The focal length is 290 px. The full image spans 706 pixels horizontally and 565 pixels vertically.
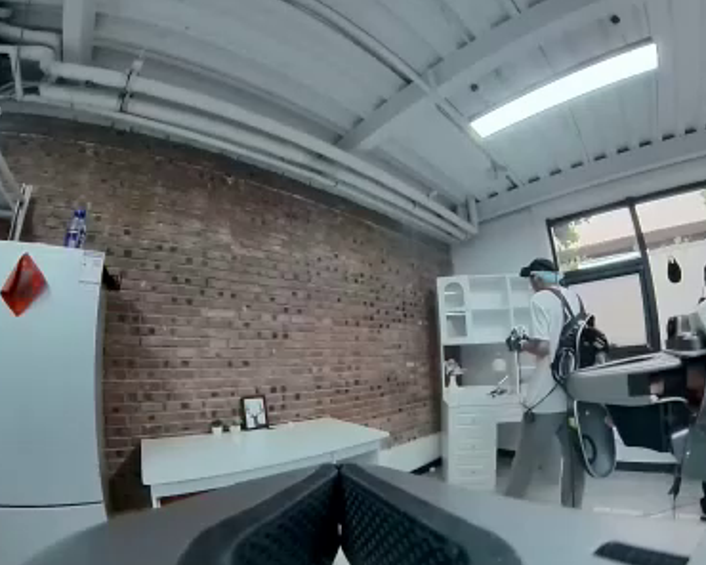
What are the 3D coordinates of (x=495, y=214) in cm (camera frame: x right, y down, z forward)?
(165.1, -82.1, 323.3)

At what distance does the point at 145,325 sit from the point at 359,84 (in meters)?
1.990

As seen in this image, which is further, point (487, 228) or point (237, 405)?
point (487, 228)

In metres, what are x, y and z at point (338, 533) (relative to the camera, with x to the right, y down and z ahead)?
(-0.004, 0.094, 0.084)

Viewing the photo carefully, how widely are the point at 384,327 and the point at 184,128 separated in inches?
82.37

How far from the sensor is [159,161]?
1.526m

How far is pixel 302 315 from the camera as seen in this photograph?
1.974m

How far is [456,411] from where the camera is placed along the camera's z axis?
2179mm

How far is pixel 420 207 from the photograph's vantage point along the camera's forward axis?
2.757 m

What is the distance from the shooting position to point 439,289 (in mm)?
2767

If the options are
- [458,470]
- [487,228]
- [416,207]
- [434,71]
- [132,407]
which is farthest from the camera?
[487,228]

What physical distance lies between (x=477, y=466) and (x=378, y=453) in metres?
1.260

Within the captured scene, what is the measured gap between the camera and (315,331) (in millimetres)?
2020

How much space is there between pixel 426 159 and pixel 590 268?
210.9cm

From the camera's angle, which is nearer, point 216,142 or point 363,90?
point 216,142

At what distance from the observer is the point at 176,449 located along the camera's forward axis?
41.32 inches

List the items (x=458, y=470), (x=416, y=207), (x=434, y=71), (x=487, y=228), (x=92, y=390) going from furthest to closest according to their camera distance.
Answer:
(x=487, y=228)
(x=416, y=207)
(x=458, y=470)
(x=434, y=71)
(x=92, y=390)

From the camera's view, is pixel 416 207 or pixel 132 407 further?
pixel 416 207

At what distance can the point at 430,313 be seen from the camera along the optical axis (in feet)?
10.003

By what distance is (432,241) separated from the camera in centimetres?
338.4

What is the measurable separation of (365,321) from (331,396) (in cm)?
68.9

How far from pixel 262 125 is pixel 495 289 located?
2.409m

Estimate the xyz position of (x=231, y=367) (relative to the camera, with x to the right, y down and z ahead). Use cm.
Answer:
(-71.7, 49.0, 155.9)
